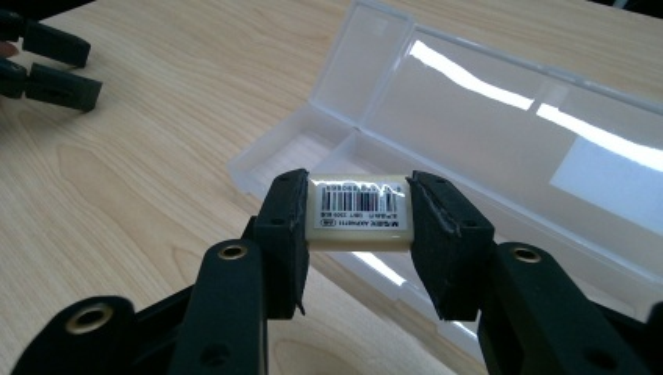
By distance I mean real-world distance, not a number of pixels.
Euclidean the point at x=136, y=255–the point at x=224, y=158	8 cm
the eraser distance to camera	10 cm
